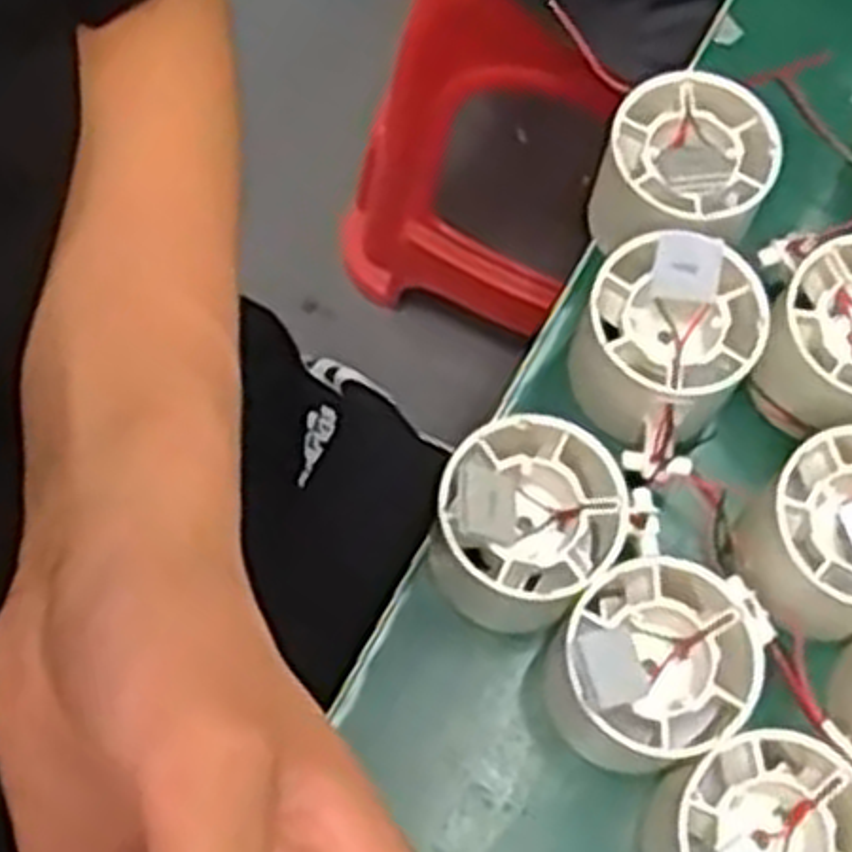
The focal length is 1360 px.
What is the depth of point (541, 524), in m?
0.386
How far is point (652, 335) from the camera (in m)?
0.406
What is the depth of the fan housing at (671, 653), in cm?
39.7
